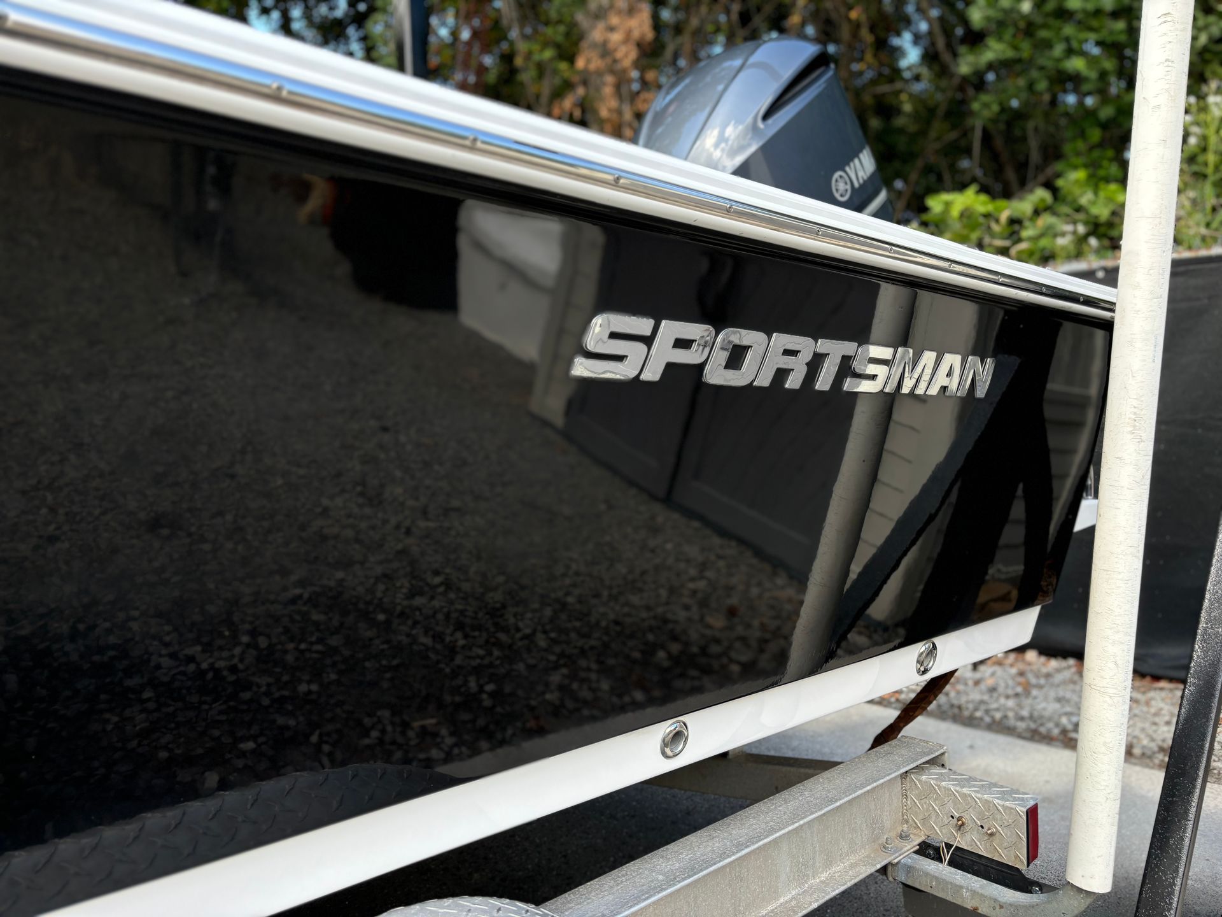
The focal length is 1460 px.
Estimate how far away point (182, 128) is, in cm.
188.3
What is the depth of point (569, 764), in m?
2.350
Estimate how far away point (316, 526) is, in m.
2.073
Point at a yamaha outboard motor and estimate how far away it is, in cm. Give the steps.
Position in the image: (771, 123)
Edge pixels: (666, 87), (876, 165)
Apparent size = √((876 - 666)² + (165 - 87)²) = 224 px
Physical size ≈ 48.0 cm
Depth = focal length × physical size / apparent size = 1460 × 48.0 / 224 = 312.9 cm
